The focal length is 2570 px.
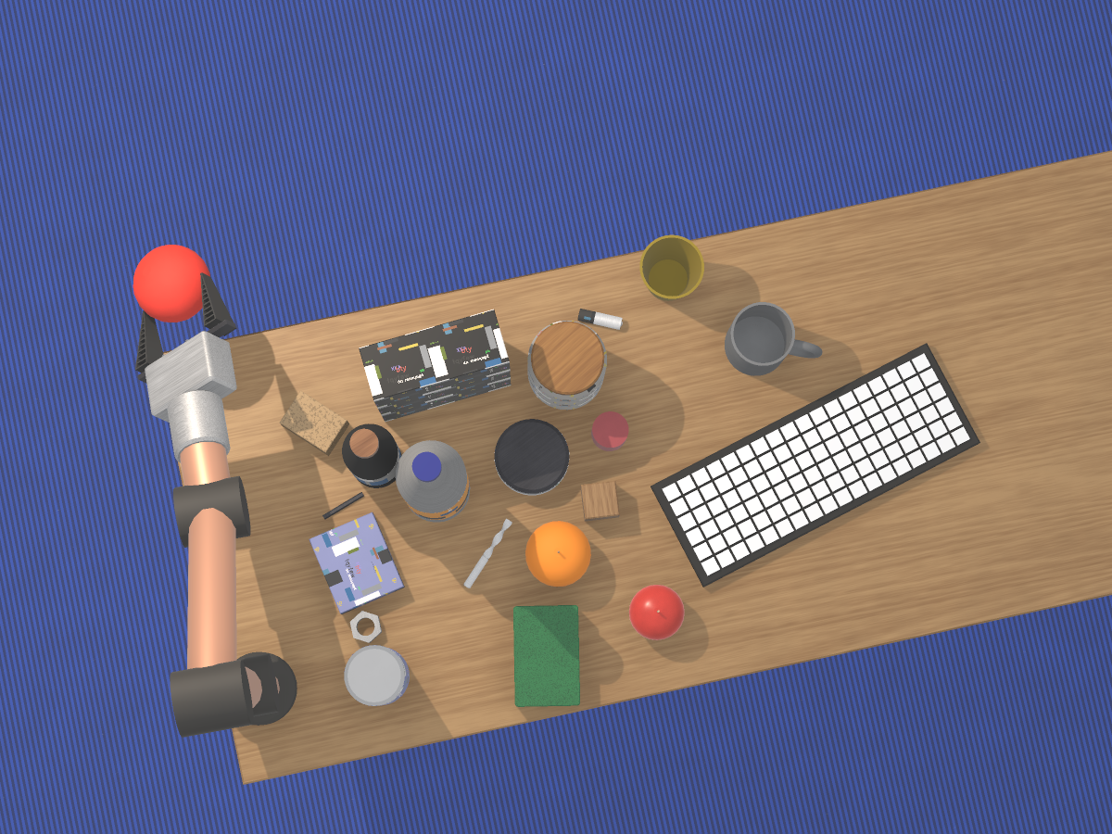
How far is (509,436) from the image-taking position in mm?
2913

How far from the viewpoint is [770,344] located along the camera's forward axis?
295.8 cm

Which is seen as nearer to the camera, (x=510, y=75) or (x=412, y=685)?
(x=412, y=685)

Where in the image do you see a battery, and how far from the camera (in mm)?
(600, 319), 2949 mm

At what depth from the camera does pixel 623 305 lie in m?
2.965

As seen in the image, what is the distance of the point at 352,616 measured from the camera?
9.594ft

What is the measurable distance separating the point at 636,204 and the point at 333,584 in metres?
1.194

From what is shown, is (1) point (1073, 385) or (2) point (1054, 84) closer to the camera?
(1) point (1073, 385)

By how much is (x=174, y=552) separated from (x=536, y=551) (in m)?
1.120

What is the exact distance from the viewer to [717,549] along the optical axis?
2920mm

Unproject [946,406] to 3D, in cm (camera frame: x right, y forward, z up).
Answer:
(44.6, 294.0, 1.2)

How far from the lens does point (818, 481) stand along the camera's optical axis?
9.620ft

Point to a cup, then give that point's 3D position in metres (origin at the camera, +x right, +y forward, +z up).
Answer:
[672,267], at (0.134, 2.967, 0.173)

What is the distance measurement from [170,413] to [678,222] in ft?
4.571

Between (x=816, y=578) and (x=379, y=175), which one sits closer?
(x=816, y=578)

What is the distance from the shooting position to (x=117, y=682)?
150.68 inches

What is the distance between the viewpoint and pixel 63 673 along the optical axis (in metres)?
3.828

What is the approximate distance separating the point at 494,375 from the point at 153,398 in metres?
0.374

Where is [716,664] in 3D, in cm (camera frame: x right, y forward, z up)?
(18.3, 292.3, -28.2)
